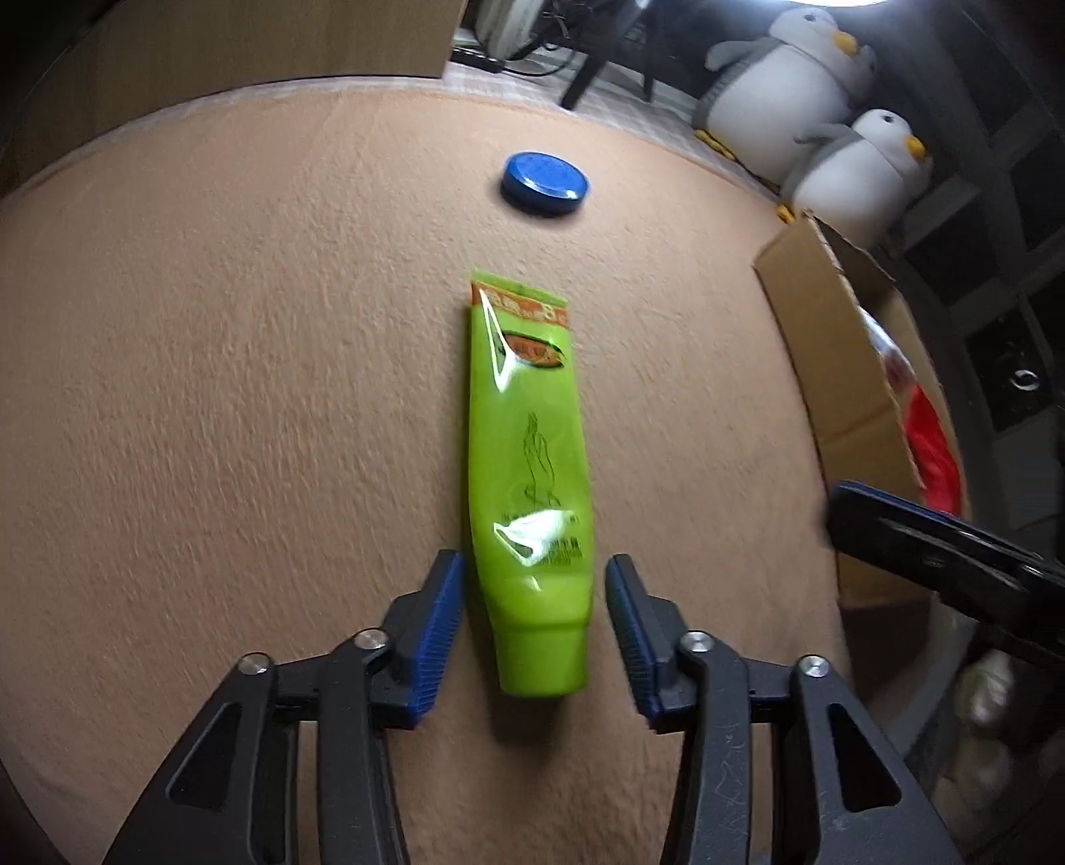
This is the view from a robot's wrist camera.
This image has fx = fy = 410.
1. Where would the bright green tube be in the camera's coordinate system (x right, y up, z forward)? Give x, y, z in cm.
(-0.1, -0.5, 12.2)
